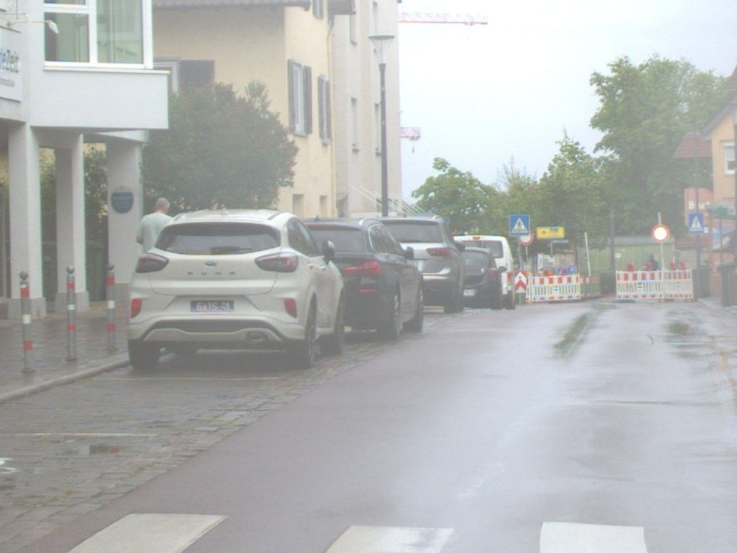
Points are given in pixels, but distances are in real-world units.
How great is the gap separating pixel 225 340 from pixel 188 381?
1.08 m

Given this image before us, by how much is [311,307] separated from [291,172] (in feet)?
75.9

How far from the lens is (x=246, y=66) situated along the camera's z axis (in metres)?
56.2

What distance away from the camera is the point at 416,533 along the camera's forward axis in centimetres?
1267

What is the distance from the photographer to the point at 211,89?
1903 inches

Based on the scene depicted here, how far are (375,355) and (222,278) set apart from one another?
10.4ft

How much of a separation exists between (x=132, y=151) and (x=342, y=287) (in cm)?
2171

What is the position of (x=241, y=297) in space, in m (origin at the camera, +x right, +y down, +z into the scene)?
(-1.18, 0.20, 24.59)

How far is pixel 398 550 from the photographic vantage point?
475 inches

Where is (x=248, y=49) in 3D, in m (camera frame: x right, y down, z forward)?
(-2.56, -4.82, 56.16)

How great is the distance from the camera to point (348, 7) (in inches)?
2487

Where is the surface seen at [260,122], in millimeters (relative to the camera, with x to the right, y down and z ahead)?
(-1963, -2780, 47684)

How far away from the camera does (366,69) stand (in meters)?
67.2

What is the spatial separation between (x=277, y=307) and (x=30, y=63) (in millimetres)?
13485

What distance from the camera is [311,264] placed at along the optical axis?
24.7 metres

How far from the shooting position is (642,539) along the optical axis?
1227 cm

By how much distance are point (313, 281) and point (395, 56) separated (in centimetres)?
4654

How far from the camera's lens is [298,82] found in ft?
184

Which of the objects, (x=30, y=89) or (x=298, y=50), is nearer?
(x=30, y=89)
